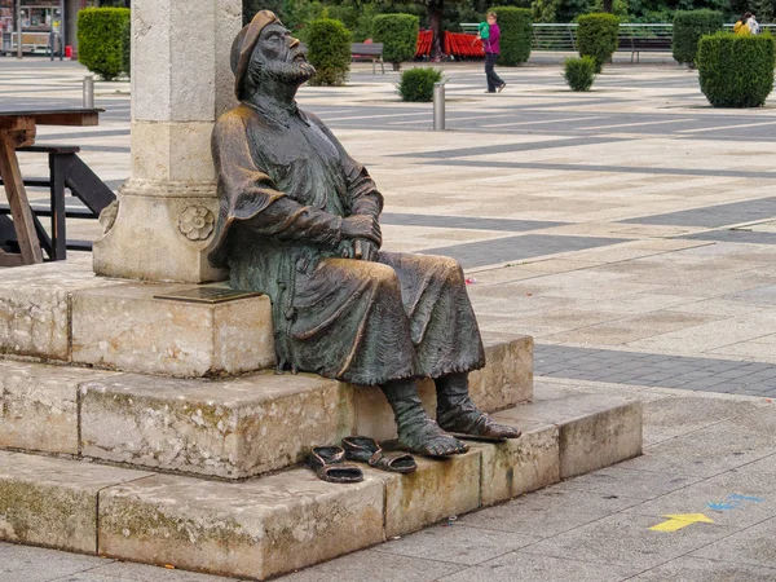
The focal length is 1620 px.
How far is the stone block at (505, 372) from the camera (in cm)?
680.1
